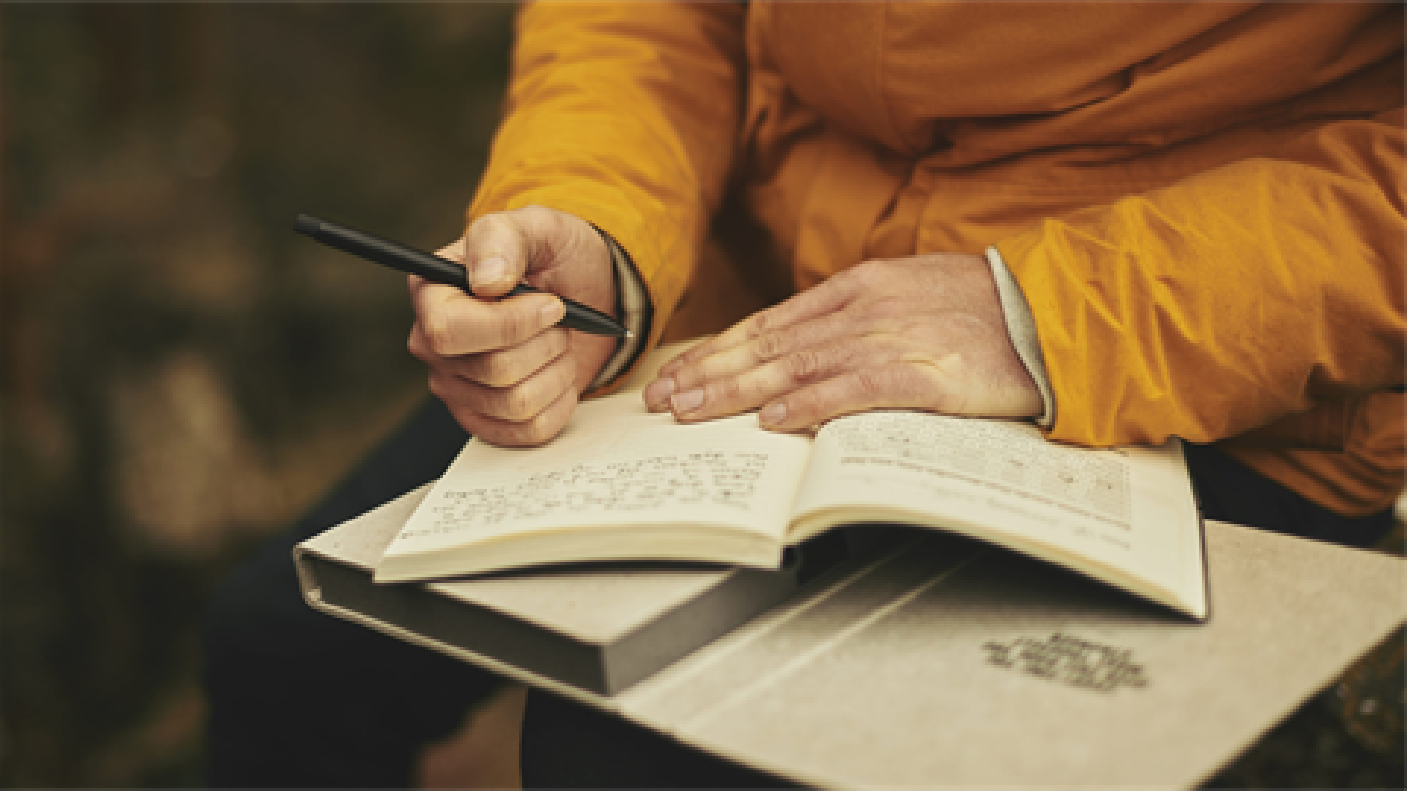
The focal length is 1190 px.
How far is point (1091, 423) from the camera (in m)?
0.429
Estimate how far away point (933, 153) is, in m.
0.552
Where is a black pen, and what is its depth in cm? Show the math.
Position in the image: (441, 270)
Edges: (294, 224), (628, 332)
Span in the image = √((628 - 294)² + (332 - 224)²) = 351 px
Real span ≈ 13.5 cm
Distance = focal length × real span / span in the image = 1190 × 13.5 / 351 = 45.8 cm
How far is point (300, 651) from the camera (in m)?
0.567
